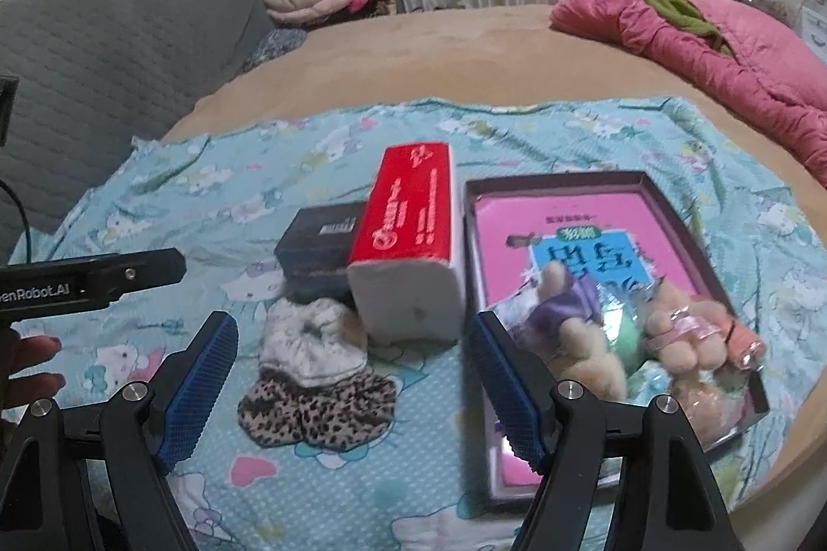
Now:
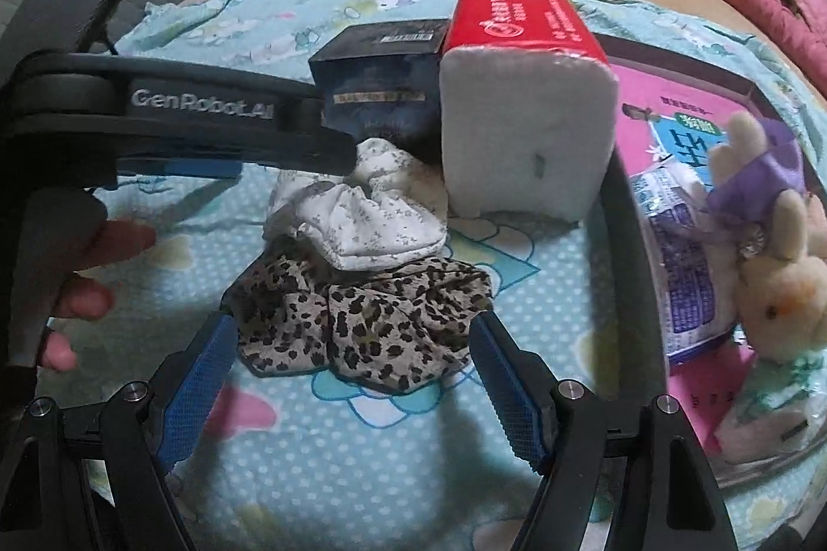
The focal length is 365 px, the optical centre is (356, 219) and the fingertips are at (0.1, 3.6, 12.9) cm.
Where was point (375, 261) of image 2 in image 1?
[322, 381]
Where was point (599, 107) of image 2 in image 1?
[445, 284]
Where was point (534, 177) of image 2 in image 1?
[418, 322]
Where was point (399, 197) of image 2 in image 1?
[336, 340]
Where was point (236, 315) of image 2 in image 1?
[247, 415]
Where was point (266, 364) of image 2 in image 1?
[268, 440]
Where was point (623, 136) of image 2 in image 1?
[500, 269]
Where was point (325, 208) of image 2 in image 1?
[292, 353]
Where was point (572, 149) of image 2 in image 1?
[437, 306]
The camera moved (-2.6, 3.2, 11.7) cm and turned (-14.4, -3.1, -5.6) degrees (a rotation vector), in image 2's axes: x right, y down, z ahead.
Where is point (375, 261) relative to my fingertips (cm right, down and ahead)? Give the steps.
Match in image 1: (322, 381)
Lens distortion: too large to triangulate
Estimated depth ≈ 14.4 cm
Right of the camera = (x - centre x) * depth / focal length = (375 - 356) * 14.4 / 365 = 0.7 cm
Down from the camera = (y - centre y) * depth / focal length = (261 - 219) * 14.4 / 365 = 1.7 cm
From the fingertips = (right, down, depth) - fingertips = (0.7, 1.7, 14.4) - (0.1, 3.6, 12.9) = (0.6, -1.9, 1.5) cm
Would the fingertips close on that exact spot? no
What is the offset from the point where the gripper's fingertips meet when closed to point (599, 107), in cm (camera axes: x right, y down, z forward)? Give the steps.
Match in image 1: (445, 284)
Lens distortion: too large to triangulate
Estimated depth ≈ 11.4 cm
Right of the camera ≈ 9.5 cm
Down from the camera ≈ -4.3 cm
From the fingertips = (right, down, depth) - fingertips = (9.5, -4.3, 11.4) - (0.1, 3.6, 12.9) = (9.4, -7.9, -1.5) cm
Would the fingertips close on that exact spot? no
